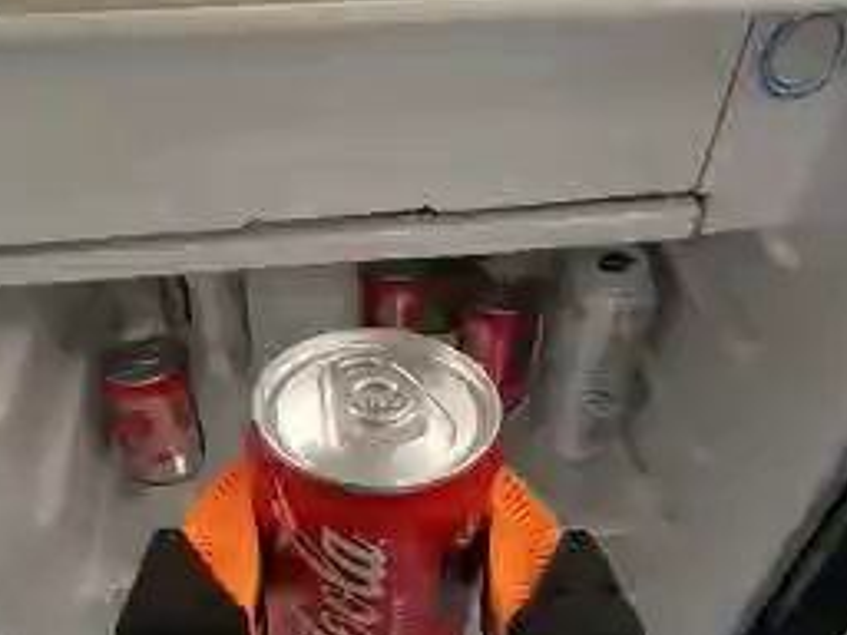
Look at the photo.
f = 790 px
Could you tell me how long the red drink can at (x=157, y=431) is in the real world?
Answer: ~3.9 inches
Let's figure out how wide the red drink can at (x=157, y=431) is.
Answer: ~2.1 inches
Looking at this photo, what's the depth of the red drink can at (x=157, y=431)?
Answer: ~20.4 inches
